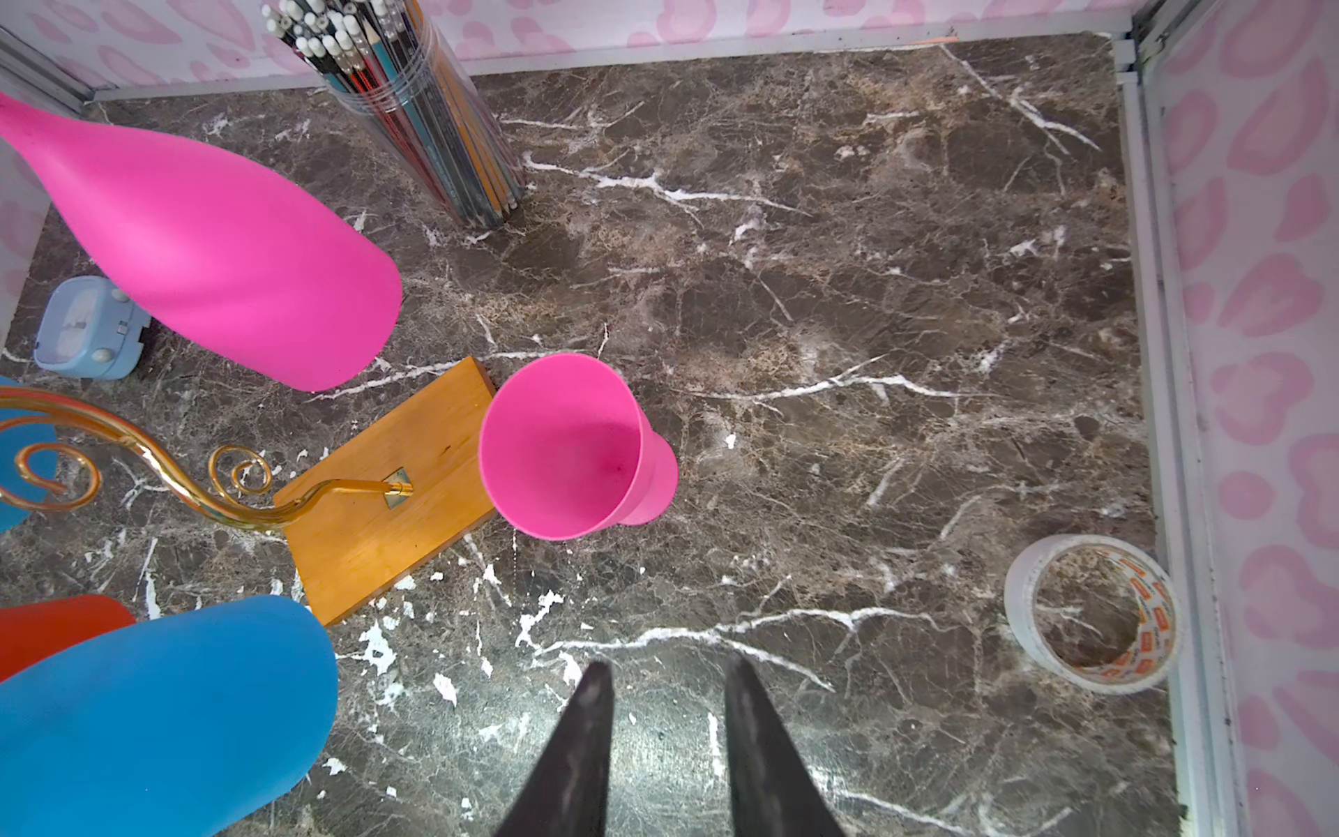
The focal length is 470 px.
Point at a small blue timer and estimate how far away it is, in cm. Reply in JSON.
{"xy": [109, 321], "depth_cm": 44.9}
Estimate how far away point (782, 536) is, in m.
0.36
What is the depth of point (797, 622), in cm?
34.6
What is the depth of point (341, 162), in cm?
49.3
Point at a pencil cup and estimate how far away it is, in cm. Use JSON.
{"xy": [411, 97], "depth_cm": 31.9}
